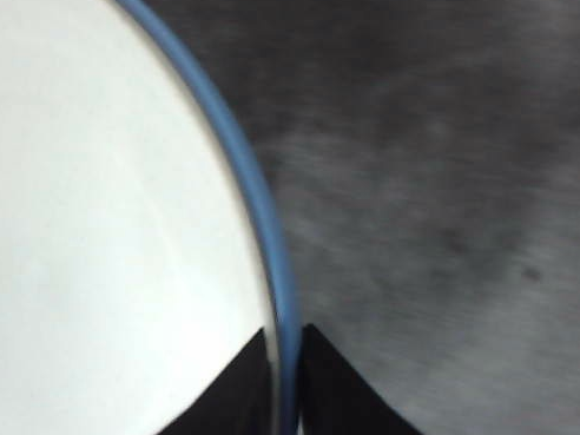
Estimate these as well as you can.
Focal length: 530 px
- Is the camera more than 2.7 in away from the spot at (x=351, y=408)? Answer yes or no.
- yes
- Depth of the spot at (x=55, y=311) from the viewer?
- about 7.4 in
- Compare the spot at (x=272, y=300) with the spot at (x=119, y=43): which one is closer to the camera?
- the spot at (x=272, y=300)
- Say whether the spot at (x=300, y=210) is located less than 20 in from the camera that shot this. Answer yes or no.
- yes
